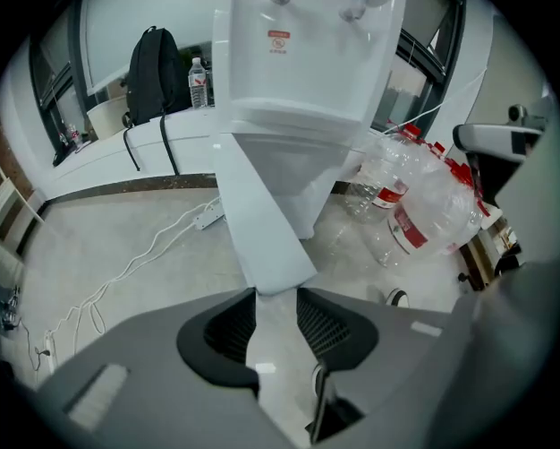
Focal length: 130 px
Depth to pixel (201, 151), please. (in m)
0.524 m

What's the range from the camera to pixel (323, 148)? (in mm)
289 mm

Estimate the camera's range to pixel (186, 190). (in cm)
65.7 cm

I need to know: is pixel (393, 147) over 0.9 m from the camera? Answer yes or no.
no

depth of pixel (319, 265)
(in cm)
49.9 cm

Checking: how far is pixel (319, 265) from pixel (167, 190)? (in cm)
90.3 cm

